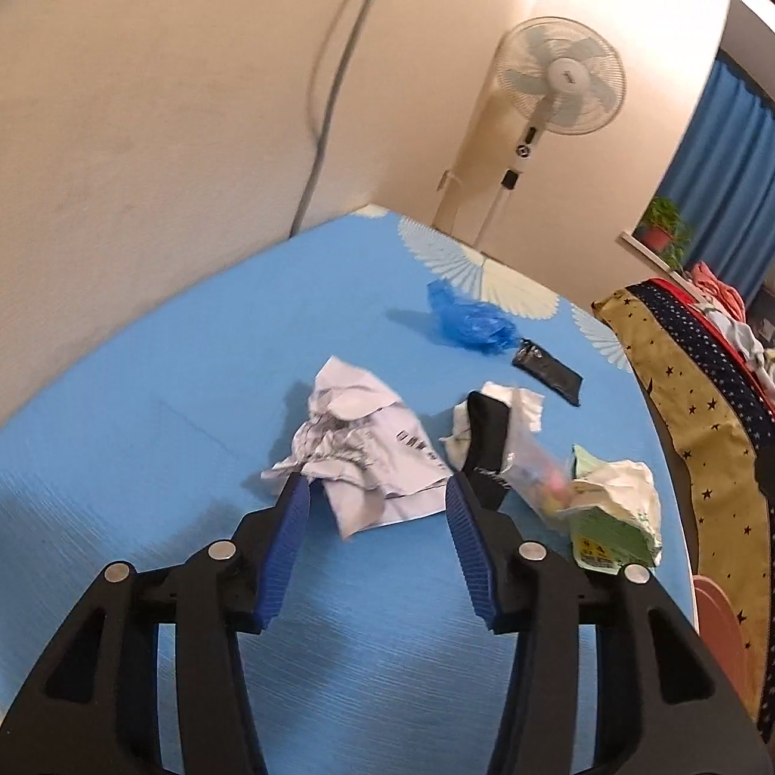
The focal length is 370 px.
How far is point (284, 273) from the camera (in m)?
0.295
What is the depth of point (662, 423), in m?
0.594
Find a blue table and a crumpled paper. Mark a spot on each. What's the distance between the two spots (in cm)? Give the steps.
Blue table: at (139, 452), depth ≈ 14.8 cm
Crumpled paper: at (360, 459), depth ≈ 15.5 cm
Offset across the image ≈ 10.7 cm
Depth offset = 15.5 - 14.8 = 0.7 cm
Straight-line distance = √(offset across the image² + depth offset²) = √(10.7² + 0.7²) = 10.7 cm
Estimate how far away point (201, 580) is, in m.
0.064
